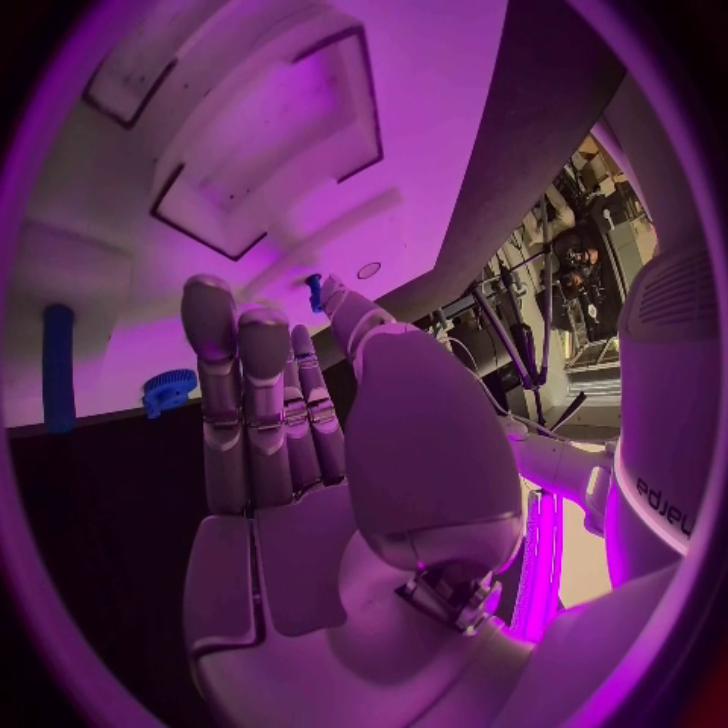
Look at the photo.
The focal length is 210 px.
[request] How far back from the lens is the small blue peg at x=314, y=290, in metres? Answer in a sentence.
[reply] The small blue peg at x=314, y=290 is at a depth of 0.139 m.
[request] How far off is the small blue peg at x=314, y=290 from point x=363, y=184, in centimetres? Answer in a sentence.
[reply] Point x=363, y=184 and the small blue peg at x=314, y=290 are 6.8 cm apart.
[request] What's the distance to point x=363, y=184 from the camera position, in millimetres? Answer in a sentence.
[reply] From where the picture was taken, point x=363, y=184 is about 90 mm away.
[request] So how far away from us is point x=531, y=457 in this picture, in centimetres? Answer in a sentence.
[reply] Point x=531, y=457 is at a depth of 32.7 cm.
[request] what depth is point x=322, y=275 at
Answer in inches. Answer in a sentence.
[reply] Point x=322, y=275 lies at roughly 5.8 in from the camera.
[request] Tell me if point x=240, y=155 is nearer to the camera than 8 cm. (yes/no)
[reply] yes
